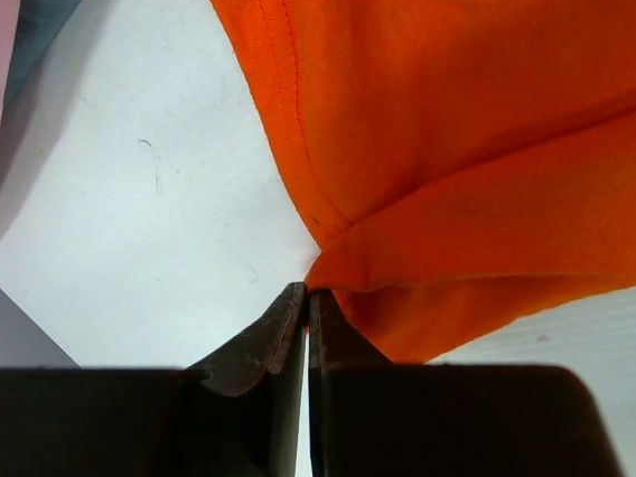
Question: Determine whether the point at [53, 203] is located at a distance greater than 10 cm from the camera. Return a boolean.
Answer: true

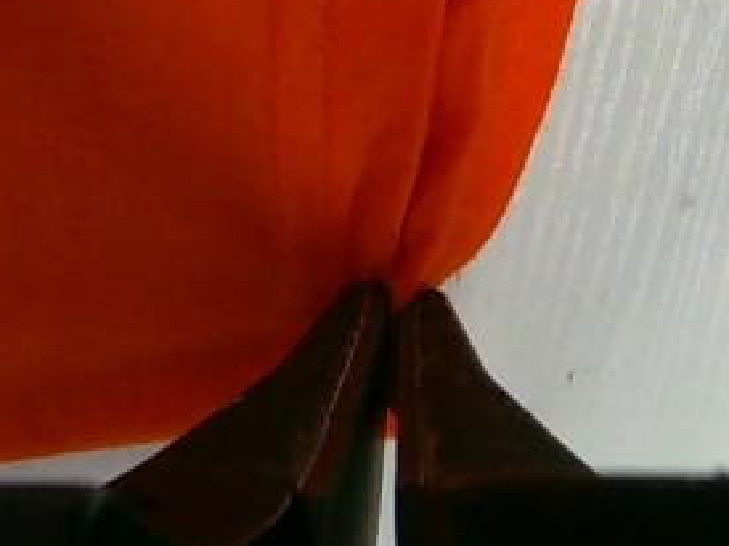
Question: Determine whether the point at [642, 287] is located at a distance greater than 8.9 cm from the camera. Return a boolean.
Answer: true

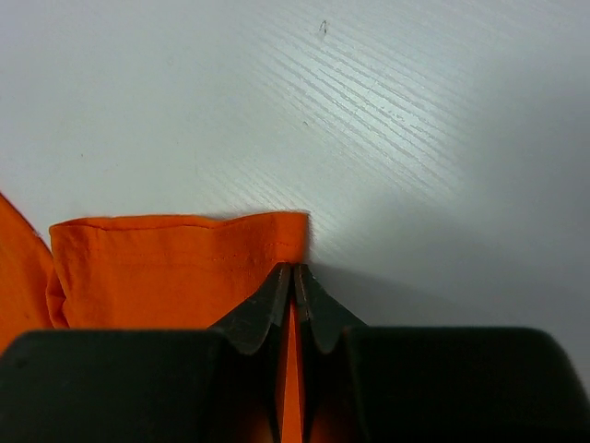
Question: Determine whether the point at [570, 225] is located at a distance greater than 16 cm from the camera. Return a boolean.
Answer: false

